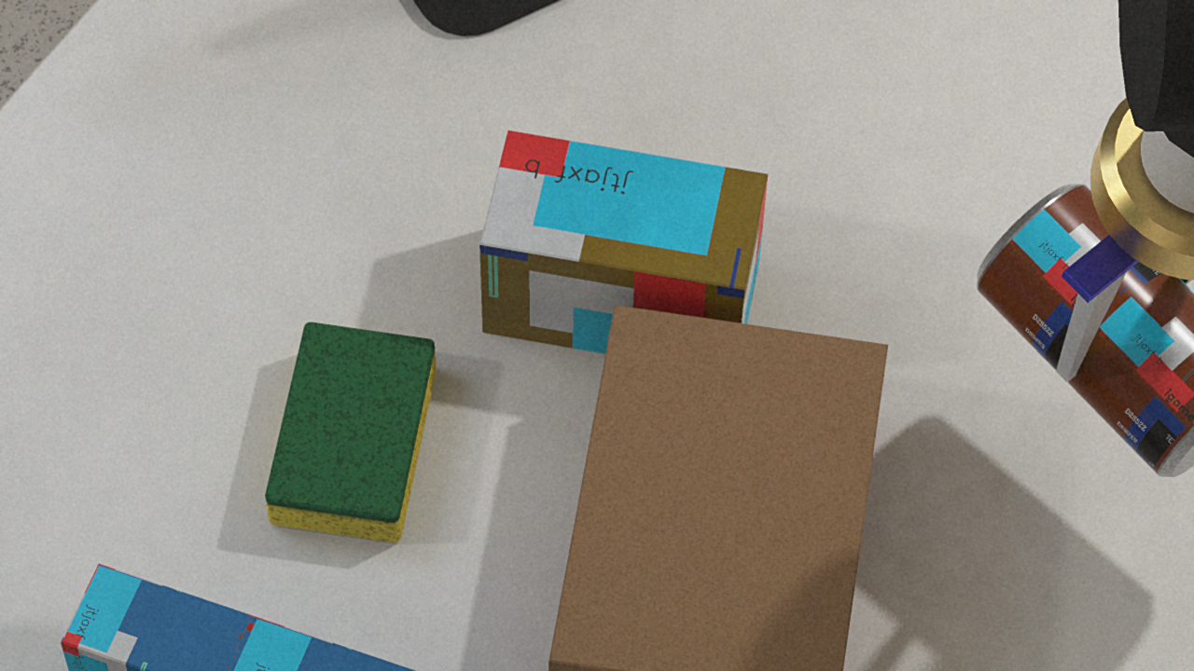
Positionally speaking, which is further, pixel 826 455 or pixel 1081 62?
pixel 1081 62

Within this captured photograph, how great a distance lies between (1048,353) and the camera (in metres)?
1.51

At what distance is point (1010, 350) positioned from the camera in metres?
1.65

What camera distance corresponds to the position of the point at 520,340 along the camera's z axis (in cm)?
164.5

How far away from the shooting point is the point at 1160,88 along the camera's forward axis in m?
1.22

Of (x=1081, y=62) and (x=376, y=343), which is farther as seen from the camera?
(x=1081, y=62)

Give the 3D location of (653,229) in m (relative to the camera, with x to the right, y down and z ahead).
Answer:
(0.026, -0.048, 1.581)

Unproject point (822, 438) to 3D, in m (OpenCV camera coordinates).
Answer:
(0.099, 0.046, 1.543)

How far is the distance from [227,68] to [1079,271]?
1.699ft

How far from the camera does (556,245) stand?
1.58 m

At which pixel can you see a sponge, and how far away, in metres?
(351,432), 1.589 metres

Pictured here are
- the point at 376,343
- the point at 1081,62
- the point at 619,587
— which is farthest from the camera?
the point at 1081,62

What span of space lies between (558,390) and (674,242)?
0.334ft

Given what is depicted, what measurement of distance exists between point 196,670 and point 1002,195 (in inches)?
18.94

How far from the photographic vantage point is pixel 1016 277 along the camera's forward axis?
1.50 m

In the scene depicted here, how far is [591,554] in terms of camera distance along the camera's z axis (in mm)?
1513

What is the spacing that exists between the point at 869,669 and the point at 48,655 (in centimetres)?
36.7

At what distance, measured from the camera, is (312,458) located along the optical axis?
1.58 metres
